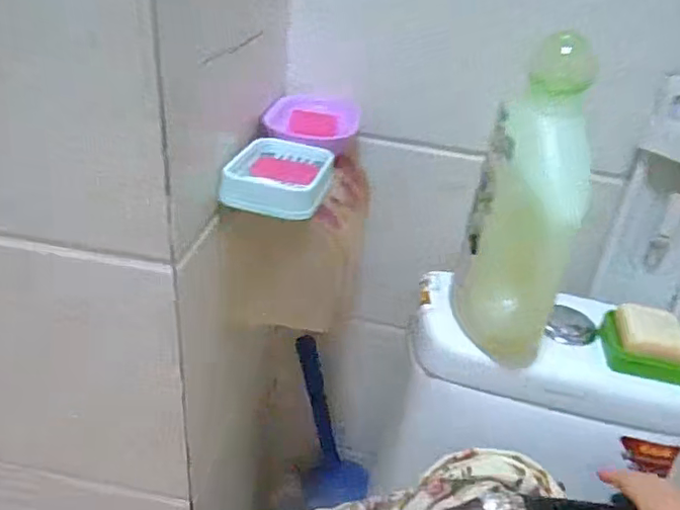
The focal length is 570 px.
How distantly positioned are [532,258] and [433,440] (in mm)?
286

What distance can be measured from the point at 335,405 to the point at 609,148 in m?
0.590

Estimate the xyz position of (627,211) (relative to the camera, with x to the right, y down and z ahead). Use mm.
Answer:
(361, -54, 713)

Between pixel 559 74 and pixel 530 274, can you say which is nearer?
pixel 559 74

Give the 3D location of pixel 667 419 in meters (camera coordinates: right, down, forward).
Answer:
(0.346, 0.174, 0.601)

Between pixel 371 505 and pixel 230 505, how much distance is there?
1.383 ft

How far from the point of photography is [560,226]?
1.735ft

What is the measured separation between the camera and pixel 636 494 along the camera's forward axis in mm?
482

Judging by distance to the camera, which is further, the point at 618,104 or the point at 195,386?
the point at 195,386

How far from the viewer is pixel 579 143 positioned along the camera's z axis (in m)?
0.517

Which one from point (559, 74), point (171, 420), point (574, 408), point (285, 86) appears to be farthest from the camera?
point (171, 420)

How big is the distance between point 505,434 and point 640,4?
0.528 meters

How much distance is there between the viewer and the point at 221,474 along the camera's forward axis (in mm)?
962

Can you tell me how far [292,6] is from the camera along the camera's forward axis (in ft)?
2.347

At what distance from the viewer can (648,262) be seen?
2.341 ft

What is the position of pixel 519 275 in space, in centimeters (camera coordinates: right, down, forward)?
(18.1, 2.1, 57.2)

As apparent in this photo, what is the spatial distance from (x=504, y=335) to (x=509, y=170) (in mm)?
183

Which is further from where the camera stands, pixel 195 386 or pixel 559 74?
pixel 195 386

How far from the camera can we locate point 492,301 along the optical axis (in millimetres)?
602

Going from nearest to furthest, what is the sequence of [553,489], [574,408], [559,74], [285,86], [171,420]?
1. [559,74]
2. [553,489]
3. [574,408]
4. [285,86]
5. [171,420]

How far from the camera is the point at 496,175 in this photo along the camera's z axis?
549 mm

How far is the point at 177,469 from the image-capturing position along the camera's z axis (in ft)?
3.076

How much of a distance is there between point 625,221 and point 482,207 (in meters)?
0.252
